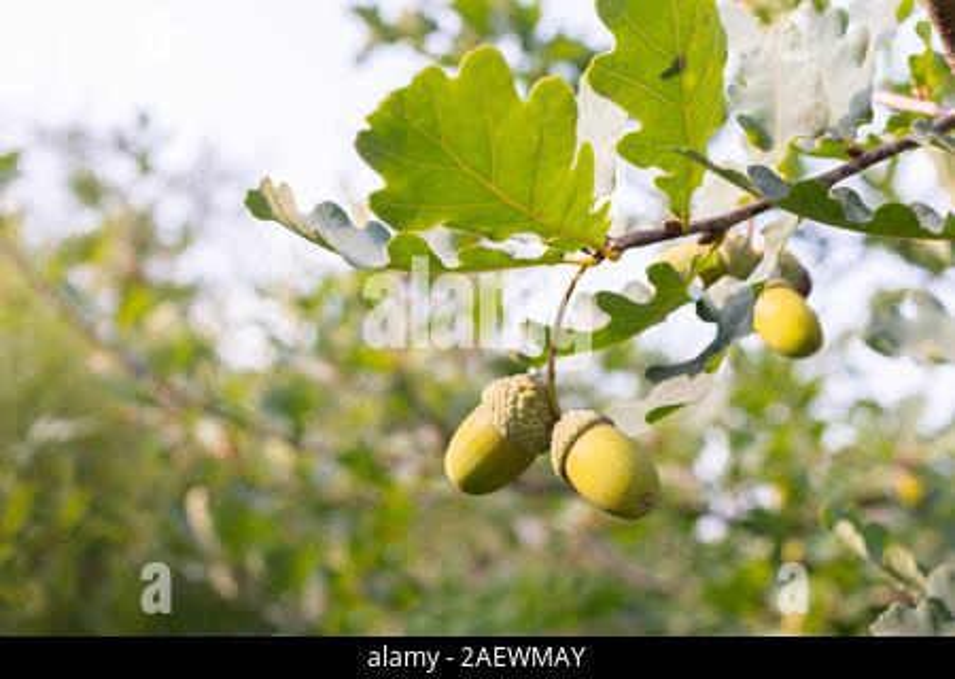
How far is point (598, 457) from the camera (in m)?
0.46
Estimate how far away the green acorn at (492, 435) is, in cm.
47.1
